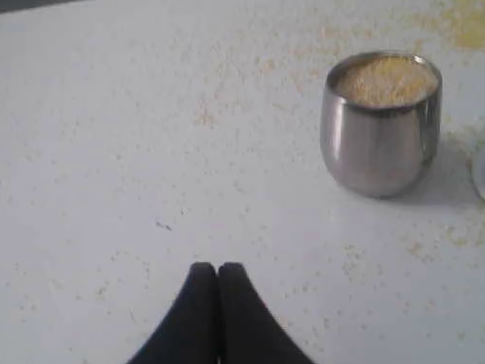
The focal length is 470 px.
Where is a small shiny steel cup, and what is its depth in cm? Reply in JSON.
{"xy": [378, 149], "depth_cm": 28.6}
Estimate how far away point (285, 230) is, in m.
0.309
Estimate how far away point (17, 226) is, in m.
0.344
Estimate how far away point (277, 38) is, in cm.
50.4
